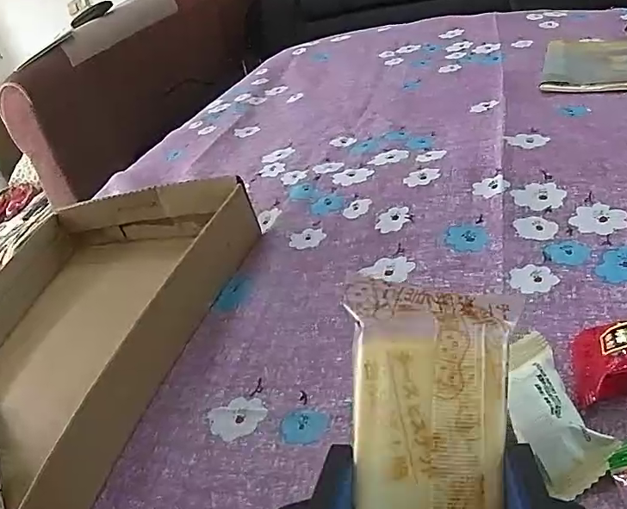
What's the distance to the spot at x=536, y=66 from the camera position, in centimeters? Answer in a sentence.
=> The spot at x=536, y=66 sits 40cm from the camera.
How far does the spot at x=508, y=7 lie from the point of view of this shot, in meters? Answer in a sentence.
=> Looking through the camera, the spot at x=508, y=7 is about 1.20m away.
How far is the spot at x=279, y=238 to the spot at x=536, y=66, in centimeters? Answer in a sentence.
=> Taking depth into account, the spot at x=279, y=238 and the spot at x=536, y=66 are 27cm apart.
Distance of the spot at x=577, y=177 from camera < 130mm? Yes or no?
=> no
